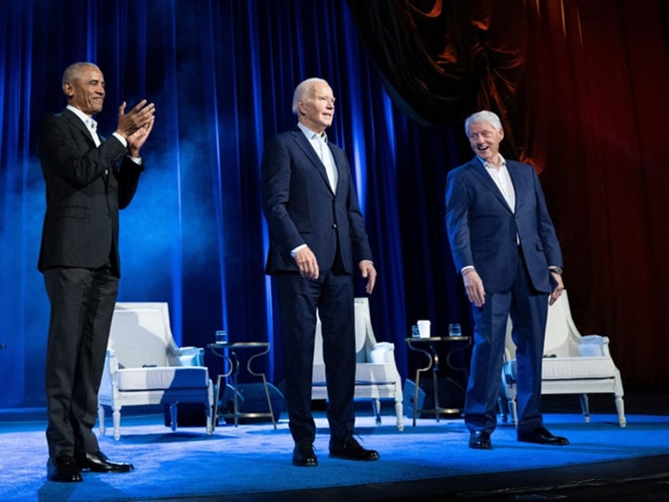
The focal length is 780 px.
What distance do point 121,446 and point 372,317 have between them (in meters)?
3.27

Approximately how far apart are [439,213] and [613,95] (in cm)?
183

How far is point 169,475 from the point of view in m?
2.70

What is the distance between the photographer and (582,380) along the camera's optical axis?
4.29 metres

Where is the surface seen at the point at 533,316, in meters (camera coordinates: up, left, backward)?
(-0.29, -0.87, -3.42)

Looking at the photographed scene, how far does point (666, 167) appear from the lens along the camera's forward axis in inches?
259

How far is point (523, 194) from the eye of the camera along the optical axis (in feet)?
11.6

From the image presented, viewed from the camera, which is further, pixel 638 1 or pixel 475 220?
pixel 638 1

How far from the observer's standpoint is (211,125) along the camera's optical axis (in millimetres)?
6906

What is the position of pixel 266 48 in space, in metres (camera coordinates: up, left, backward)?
(1.85, 0.62, -7.12)

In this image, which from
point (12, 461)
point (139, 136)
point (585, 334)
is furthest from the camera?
point (585, 334)

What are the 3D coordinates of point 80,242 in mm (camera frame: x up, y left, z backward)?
(28, 847, -2598)

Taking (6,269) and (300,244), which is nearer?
(300,244)

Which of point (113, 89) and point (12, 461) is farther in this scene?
point (113, 89)

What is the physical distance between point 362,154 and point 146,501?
5.38m

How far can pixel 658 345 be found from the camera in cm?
641

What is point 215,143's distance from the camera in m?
6.91

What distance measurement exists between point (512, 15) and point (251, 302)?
336 cm

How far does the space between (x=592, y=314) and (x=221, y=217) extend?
3.25 metres

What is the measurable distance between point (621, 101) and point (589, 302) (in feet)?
5.95

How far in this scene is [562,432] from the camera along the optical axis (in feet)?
13.0

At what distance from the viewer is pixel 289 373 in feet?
9.51

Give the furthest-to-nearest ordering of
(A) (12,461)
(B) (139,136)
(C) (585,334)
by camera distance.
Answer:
1. (C) (585,334)
2. (A) (12,461)
3. (B) (139,136)
